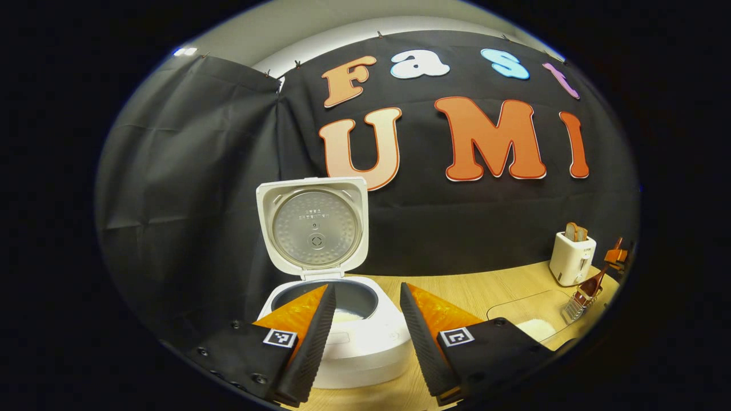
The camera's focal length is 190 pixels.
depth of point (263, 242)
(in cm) I'd say 70.4 cm.
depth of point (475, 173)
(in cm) I'd say 46.1 cm.
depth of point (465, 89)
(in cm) I'd say 40.8 cm.
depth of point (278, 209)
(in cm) I'd say 36.8 cm.
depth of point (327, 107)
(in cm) I'd say 67.9 cm.
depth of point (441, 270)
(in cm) I'd say 60.8 cm.
